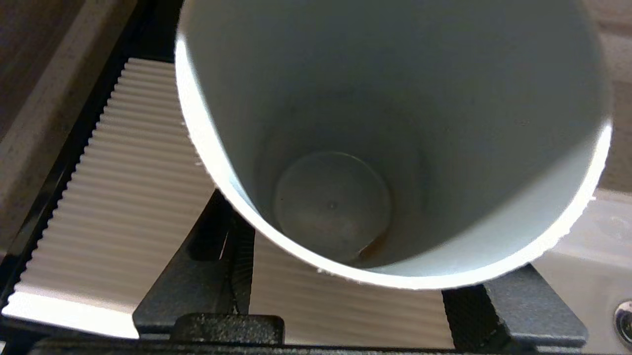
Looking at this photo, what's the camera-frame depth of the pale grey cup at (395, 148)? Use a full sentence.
Seen from the camera, the pale grey cup at (395, 148) lies at a depth of 11.4 cm.
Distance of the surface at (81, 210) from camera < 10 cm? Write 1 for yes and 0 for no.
0
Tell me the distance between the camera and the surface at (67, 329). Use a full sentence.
By my estimate, the surface at (67, 329) is 13.6 cm from the camera.
